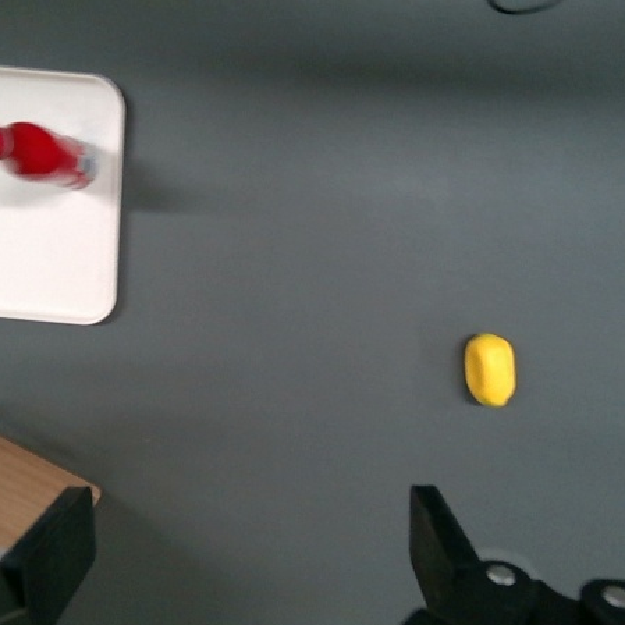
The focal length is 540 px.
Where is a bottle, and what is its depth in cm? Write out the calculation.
Location: (29, 151)
Endpoints: (18, 176), (38, 125)
Span in pixels = √((38 − 18)² + (176 − 125)²) = 55 px
True span ≈ 4.6 cm
Depth = focal length × true span / span in pixels = 540 × 4.6 / 55 = 45.2 cm
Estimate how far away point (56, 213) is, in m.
0.586
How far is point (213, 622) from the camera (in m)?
0.666
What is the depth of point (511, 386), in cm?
57.5
